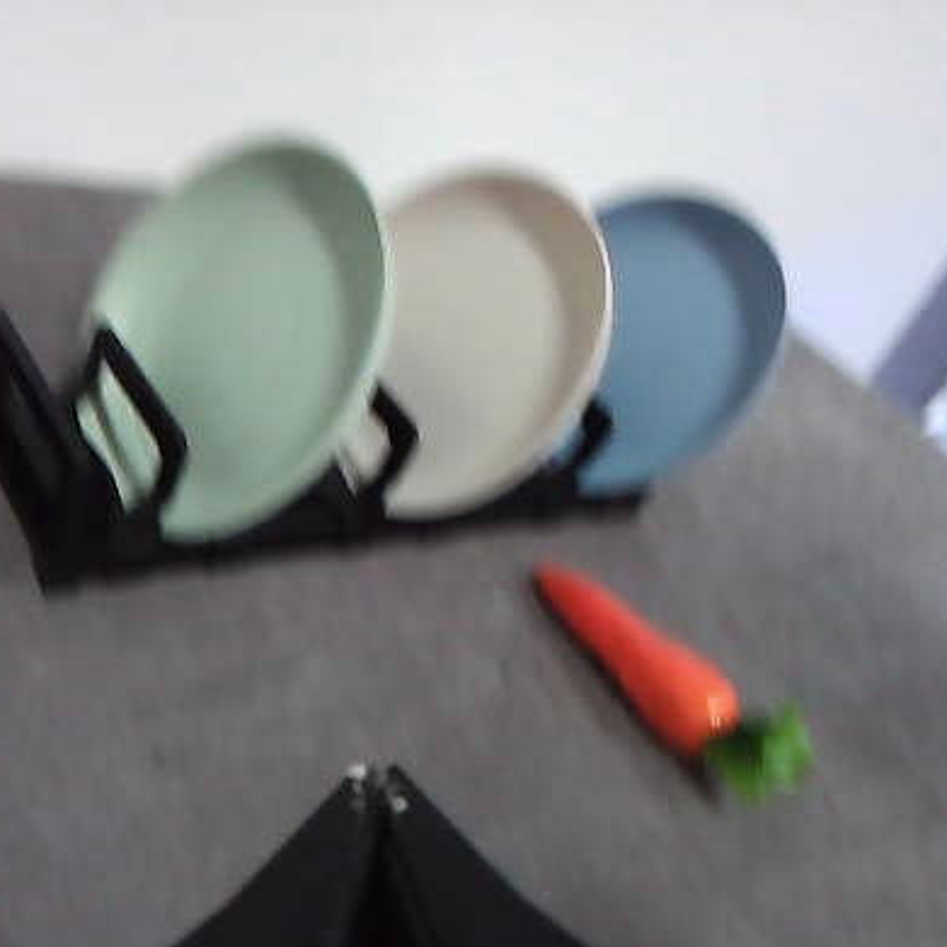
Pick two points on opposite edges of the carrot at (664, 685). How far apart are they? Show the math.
Real size ≈ 14.9 cm
Edges: (557, 618), (803, 773)
Apparent size = sqrt((803 - 557)^2 + (773 - 618)^2) = 291 px
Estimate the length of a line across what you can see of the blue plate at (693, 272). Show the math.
Real size ≈ 16.7 cm
Edges: (677, 465), (696, 199)
Apparent size = sqrt((696 - 677)^2 + (465 - 199)^2) = 267 px
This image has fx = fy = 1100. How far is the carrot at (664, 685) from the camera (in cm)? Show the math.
Depth = focal length * real size / apparent size = 1100 * 14.9 / 291 = 56.3 cm
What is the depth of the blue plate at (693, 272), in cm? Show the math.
Depth = focal length * real size / apparent size = 1100 * 16.7 / 267 = 68.8 cm
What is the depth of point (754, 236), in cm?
64.9
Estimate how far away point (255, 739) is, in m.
0.472
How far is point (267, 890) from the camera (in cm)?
9.9
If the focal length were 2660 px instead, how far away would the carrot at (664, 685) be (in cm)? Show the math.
Depth = focal length * real size / apparent size = 2660 * 14.9 / 291 = 136.2 cm
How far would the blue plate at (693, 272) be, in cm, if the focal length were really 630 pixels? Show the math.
Depth = focal length * real size / apparent size = 630 * 16.7 / 267 = 39.4 cm
